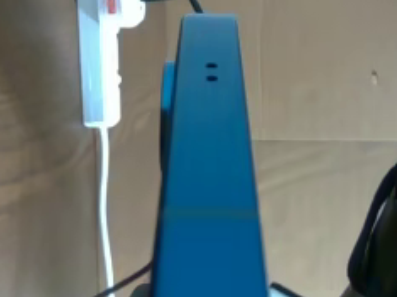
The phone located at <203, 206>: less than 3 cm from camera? no
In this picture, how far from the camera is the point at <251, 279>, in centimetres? 7.5 cm
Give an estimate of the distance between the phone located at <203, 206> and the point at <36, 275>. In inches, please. 15.9 in
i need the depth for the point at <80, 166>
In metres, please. 0.555 m
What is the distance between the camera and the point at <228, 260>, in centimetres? 7.7 cm
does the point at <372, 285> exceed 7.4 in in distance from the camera yes
